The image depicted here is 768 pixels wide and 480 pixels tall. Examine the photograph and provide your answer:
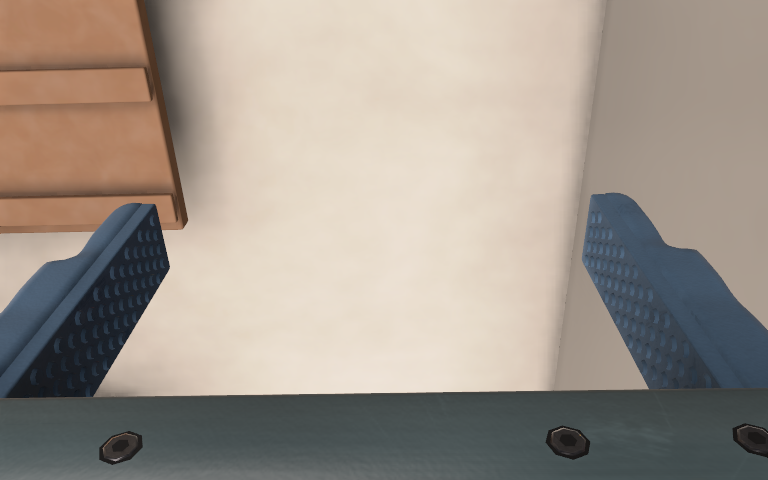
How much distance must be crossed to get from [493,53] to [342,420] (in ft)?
3.433

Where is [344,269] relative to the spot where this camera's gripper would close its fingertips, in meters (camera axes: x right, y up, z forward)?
(-0.077, -0.062, 1.090)

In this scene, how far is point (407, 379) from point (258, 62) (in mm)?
749

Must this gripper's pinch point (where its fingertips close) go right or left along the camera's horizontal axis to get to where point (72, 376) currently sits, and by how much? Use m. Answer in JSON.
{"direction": "left", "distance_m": 0.056}

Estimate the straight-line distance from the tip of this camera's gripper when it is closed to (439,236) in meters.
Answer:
1.058

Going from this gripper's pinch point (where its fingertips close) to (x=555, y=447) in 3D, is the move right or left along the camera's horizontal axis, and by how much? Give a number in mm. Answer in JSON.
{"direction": "right", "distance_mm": 22}

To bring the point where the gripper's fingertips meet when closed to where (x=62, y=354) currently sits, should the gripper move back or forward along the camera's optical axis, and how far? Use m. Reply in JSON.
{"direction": "back", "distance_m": 0.049}

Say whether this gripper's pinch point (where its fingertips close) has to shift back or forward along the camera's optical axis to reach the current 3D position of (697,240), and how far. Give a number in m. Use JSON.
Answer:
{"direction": "forward", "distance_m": 0.546}

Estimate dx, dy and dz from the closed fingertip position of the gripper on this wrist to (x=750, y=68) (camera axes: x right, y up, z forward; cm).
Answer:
(35.6, 16.3, 43.4)

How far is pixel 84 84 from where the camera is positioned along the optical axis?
2.949 feet

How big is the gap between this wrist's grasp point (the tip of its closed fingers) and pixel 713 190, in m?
0.625

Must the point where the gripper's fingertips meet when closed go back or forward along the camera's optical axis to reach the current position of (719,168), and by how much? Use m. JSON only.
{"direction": "forward", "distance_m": 0.495}

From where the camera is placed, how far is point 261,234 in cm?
121.7

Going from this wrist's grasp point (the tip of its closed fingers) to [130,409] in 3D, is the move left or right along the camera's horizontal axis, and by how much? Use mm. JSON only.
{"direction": "left", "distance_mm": 28}

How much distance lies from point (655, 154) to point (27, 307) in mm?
830

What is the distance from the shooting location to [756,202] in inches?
23.32

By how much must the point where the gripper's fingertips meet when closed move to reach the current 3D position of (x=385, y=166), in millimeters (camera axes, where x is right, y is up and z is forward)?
(6, 134, 982)

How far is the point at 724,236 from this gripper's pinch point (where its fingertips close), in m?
0.606

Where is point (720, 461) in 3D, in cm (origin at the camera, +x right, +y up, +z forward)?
(3.6, -2.4, 6.6)

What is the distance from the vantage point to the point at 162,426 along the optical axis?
0.073m
